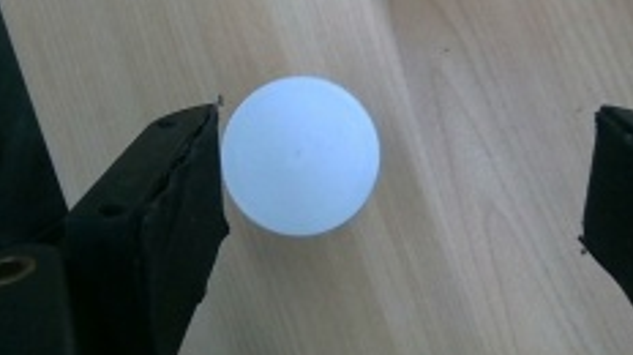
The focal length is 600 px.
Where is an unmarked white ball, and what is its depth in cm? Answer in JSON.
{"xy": [301, 140], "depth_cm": 14.6}
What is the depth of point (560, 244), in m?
0.201
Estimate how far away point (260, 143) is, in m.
0.146
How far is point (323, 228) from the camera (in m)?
0.143
